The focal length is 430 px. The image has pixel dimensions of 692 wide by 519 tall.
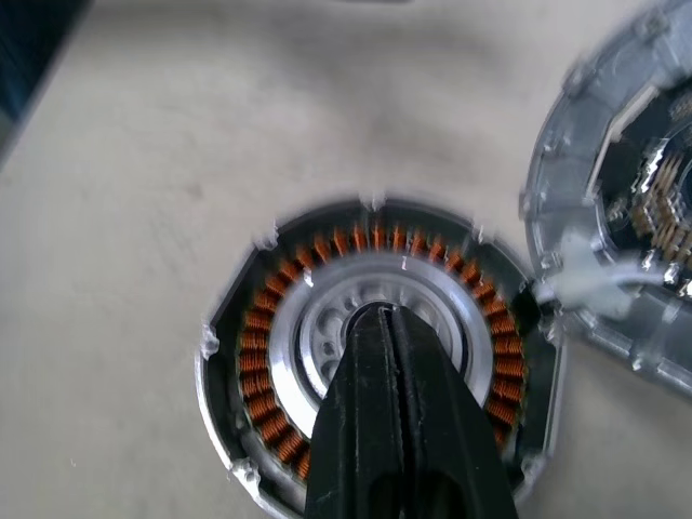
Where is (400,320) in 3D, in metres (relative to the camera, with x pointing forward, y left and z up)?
(0.088, -0.012, -0.013)

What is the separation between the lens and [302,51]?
0.214 m

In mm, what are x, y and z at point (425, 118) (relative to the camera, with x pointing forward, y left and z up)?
(185, -37, 60)

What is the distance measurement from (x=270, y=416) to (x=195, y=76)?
0.170 m

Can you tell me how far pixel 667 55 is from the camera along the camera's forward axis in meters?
0.091

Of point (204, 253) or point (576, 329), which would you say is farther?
point (204, 253)

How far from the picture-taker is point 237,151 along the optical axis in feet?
0.588

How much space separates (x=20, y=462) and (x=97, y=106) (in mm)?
152

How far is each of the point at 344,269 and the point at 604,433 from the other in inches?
3.36

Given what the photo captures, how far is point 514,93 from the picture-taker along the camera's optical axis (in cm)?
19.2

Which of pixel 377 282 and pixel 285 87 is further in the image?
pixel 285 87

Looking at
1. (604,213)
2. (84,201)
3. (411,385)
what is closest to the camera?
(411,385)

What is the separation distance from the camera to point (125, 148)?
0.181 meters

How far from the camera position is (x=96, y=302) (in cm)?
14.2

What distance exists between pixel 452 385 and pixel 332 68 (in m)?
0.178

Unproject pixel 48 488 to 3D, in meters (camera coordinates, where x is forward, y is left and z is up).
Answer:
(0.112, 0.079, -0.063)

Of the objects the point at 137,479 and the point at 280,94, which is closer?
the point at 137,479

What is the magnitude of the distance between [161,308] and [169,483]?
0.177 ft

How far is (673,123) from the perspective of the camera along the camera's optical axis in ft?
0.305

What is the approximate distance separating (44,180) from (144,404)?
4.30 inches

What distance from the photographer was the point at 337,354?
119mm

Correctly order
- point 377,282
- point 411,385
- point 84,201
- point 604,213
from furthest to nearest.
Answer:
1. point 84,201
2. point 377,282
3. point 604,213
4. point 411,385

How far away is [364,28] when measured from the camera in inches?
8.77
